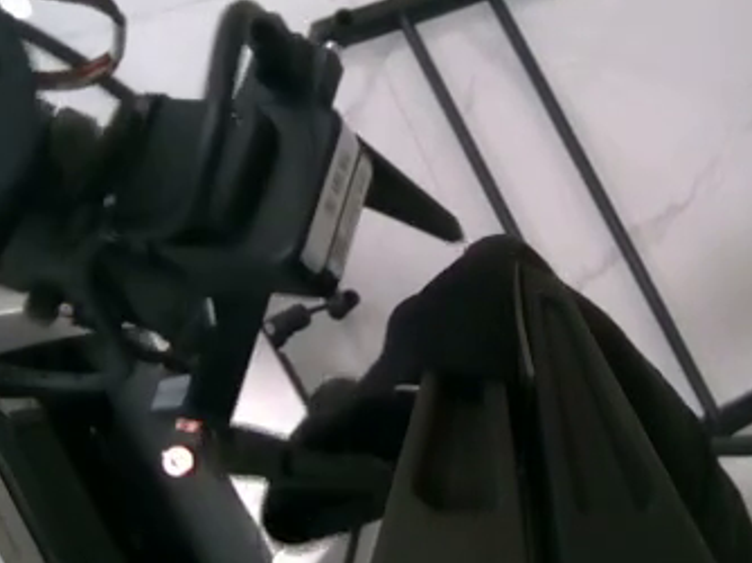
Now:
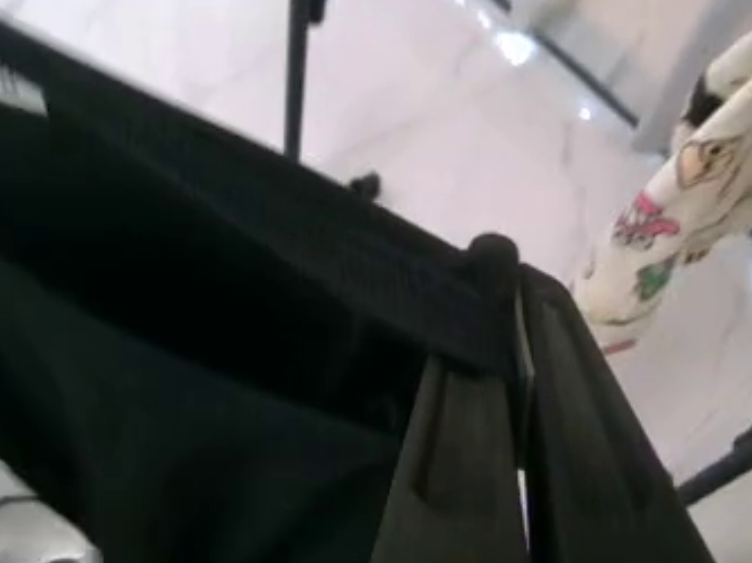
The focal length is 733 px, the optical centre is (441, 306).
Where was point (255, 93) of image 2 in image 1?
out of view
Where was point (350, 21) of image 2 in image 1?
out of view
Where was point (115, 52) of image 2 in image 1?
out of view
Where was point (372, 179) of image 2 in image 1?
out of view
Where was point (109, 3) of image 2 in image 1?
out of view
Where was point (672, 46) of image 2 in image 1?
out of view
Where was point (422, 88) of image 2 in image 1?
out of view
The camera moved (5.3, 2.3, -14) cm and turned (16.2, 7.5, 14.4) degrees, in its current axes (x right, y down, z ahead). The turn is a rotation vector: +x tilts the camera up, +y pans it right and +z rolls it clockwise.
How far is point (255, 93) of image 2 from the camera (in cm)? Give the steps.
Same point in image 1: out of view, so can't triangulate
Estimated depth ≈ 142.8 cm
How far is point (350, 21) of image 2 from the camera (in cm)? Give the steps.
Same point in image 1: out of view, so can't triangulate
Estimated depth ≈ 158.3 cm
